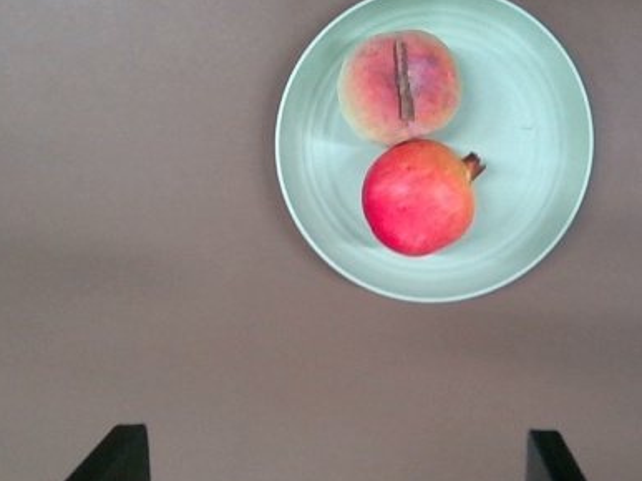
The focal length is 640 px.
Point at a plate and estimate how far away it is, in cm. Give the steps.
Pixel: (531, 123)
Edges: (274, 143), (593, 143)
Apparent size = 593 - 274 = 319 px
True size ~ 22.5 cm
Depth = focal length * true size / apparent size = 640 * 22.5 / 319 = 45.1 cm
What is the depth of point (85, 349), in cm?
50.7
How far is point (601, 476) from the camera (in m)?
0.527
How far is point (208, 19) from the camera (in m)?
0.465
